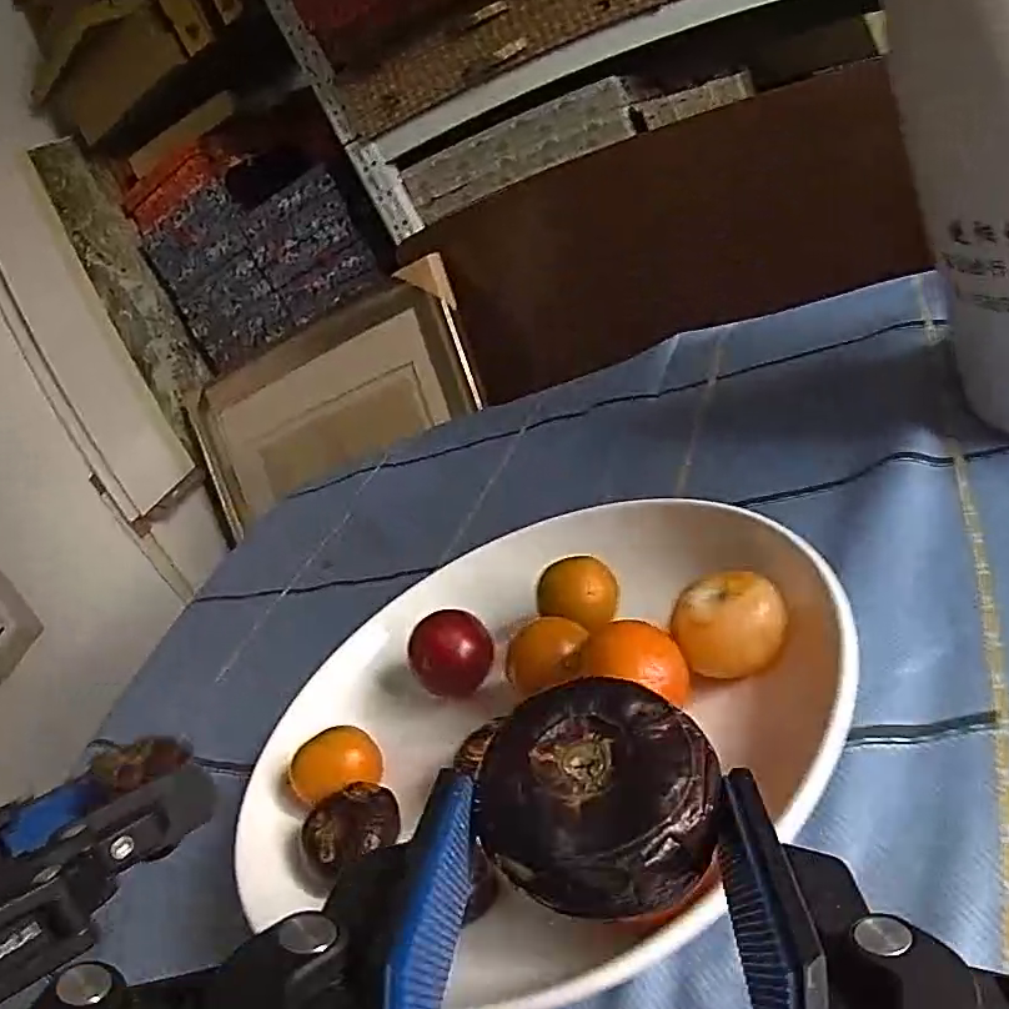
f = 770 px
**Question:** If your eyes travel down the frame, which of the dark fruit at (596, 784) or the small orange fruit at (582, 593) is the final one they meet?
(1) the small orange fruit
(2) the dark fruit
**Answer:** 2

**Question:** If a depth cutoff kept only the closer of the small orange fruit at (582, 593) and the dark fruit at (596, 784), would the small orange fruit at (582, 593) be cut out?
(1) yes
(2) no
**Answer:** 1

**Question:** If the photo were a map with north at the top, would the small orange fruit at (582, 593) be north of the dark fruit at (596, 784)?
(1) no
(2) yes
**Answer:** 2

